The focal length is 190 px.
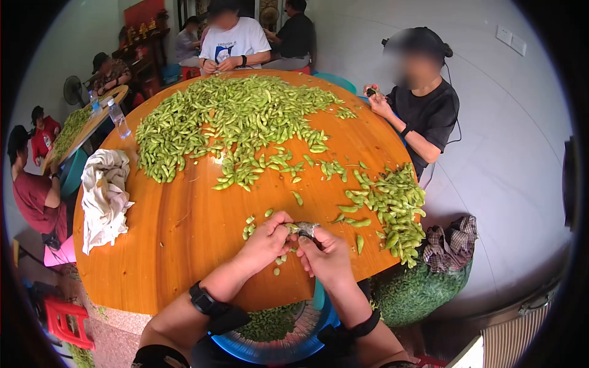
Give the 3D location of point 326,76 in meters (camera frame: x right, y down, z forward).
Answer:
(0.365, -1.110, 1.710)

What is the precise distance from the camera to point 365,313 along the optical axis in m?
0.23

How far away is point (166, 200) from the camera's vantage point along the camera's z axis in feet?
1.29

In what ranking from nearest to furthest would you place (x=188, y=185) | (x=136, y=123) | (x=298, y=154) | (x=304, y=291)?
(x=304, y=291) < (x=188, y=185) < (x=298, y=154) < (x=136, y=123)

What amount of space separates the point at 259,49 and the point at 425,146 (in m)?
1.06

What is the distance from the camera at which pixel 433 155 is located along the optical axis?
61.1 centimetres

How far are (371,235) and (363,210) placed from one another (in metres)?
0.06

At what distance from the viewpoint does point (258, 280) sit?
0.31 metres

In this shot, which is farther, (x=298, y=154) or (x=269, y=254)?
(x=298, y=154)

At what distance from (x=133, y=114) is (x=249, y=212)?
0.81 metres

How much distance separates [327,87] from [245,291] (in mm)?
898

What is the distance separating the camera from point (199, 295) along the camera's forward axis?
227 millimetres

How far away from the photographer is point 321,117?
641 mm

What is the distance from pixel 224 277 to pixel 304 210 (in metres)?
0.23

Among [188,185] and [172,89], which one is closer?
[188,185]

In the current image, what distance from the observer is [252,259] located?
0.27m

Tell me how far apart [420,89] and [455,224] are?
693 mm

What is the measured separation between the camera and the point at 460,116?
58.9cm

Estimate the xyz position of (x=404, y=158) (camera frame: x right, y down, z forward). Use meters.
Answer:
(0.390, -0.085, 0.558)

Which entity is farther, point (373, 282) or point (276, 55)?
point (276, 55)

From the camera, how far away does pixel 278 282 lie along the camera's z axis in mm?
314

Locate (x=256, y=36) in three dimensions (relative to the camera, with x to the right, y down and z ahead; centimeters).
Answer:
(-20.8, -89.3, 87.4)

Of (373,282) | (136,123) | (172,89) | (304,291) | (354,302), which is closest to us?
(354,302)
